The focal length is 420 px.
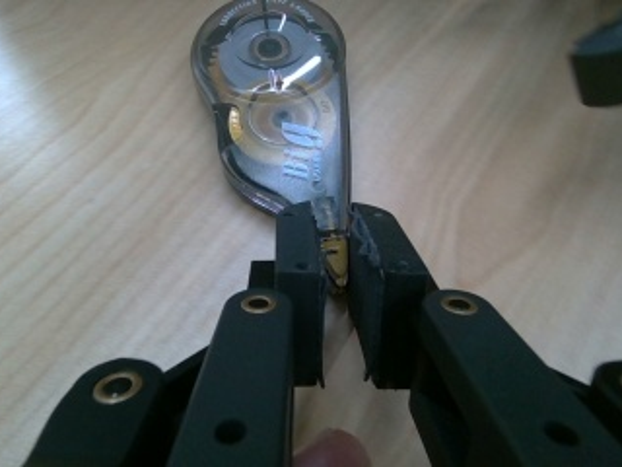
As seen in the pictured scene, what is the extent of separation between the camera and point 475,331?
0.062m

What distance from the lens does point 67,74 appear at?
14.3cm

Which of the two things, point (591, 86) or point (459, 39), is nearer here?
point (591, 86)

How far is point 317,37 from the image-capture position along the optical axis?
4.91 inches

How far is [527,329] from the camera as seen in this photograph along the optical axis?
10.9cm

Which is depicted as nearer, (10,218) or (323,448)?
(323,448)

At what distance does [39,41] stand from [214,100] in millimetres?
88

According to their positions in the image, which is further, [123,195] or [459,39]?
[459,39]

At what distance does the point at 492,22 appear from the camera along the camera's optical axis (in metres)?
0.164

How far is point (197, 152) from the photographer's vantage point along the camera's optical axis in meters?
0.130

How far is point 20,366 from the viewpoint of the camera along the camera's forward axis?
0.098m

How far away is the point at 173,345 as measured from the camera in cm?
10.3

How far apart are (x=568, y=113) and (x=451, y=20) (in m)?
0.056

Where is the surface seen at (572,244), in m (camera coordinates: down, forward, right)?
(0.003, 0.121, 0.073)

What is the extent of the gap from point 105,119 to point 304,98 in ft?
0.224

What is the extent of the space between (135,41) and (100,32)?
15mm

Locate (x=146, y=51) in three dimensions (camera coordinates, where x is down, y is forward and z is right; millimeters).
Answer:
(-66, 150, -60)

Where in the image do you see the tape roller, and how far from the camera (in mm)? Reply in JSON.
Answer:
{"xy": [280, 102], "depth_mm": 114}
